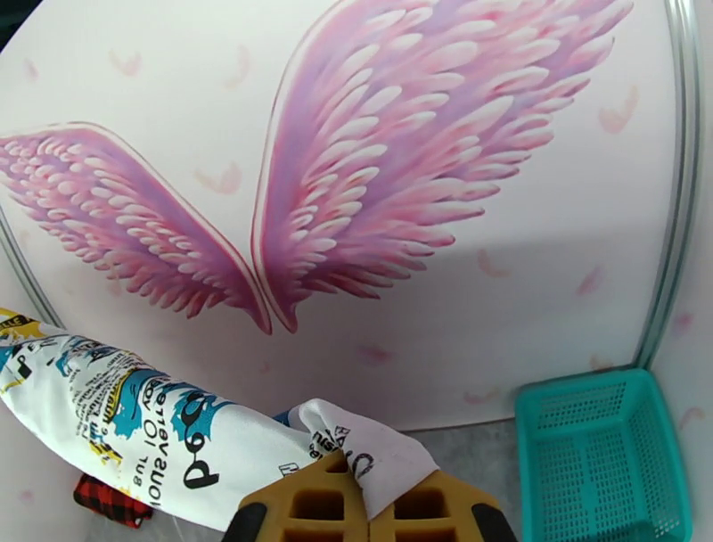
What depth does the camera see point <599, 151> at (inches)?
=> 13.8 inches
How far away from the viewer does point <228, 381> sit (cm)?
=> 64.5 centimeters
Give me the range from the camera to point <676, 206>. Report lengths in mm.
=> 353 millimeters
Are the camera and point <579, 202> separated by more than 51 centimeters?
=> No
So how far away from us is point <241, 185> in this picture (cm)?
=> 42.6 centimeters
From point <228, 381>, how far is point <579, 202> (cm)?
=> 63.8 centimeters
